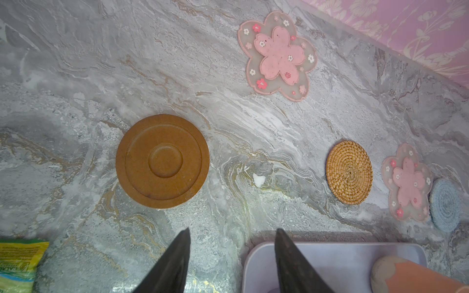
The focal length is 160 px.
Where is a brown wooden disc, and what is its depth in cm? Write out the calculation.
Pixel: (162, 161)
Opposite edges: (117, 152), (207, 170)
Span in the image = √((207 − 117)² + (170 − 152)²) = 92 px
Actual span ≈ 10.9 cm
Depth = focal length × actual span ÷ span in the image = 160 × 10.9 ÷ 92 = 19.0 cm
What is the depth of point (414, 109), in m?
0.38
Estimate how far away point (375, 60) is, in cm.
36.1
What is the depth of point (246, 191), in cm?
24.3
